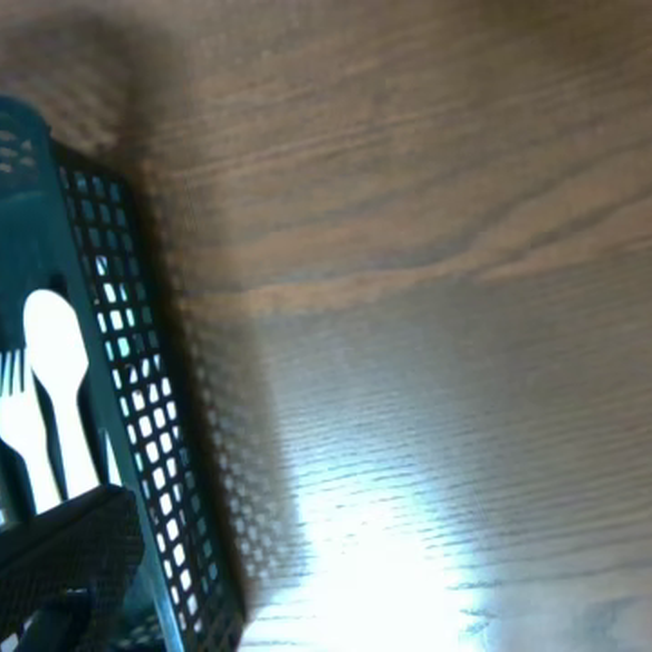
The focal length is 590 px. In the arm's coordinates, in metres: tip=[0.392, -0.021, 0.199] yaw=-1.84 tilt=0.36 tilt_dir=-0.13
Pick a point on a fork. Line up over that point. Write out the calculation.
Fork: pixel (19, 417)
Going straight down, the gripper lands at: (432, 363)
Gap right in the image ≈ -0.218 m
Gap up in the image ≈ -0.031 m
Image right, in the arm's axes = (cos(yaw), sin(yaw)) = (cos(-1.84), sin(-1.84)) = (-0.266, -0.964)
Image up, in the arm's axes = (-sin(yaw), cos(yaw)) = (0.964, -0.266)
Move = gap right × image right + gap up × image up = -0.218 × (-0.266, -0.964) + (-0.031) × (0.964, -0.266) = (0.028, 0.218) m
Target = tip + move = (0.392, -0.021) + (0.028, 0.218) = (0.420, 0.197) m
Length of the move = √(0.028² + 0.218²) = 0.220 m
Lined up before the move (within 0.02 m)? 0.220 ≥ 0.02, so no
